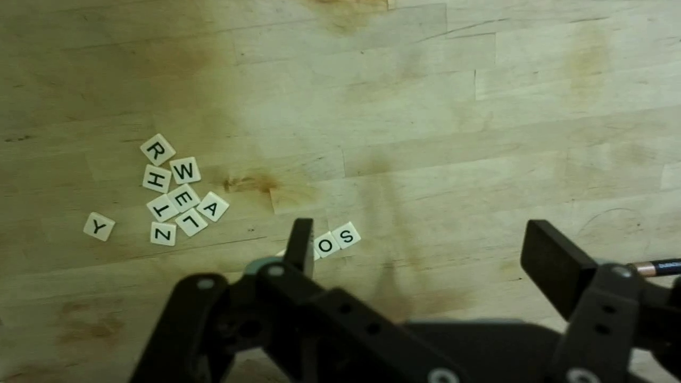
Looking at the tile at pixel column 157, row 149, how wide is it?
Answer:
1.9 cm.
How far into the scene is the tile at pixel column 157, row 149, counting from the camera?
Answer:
28.9 cm.
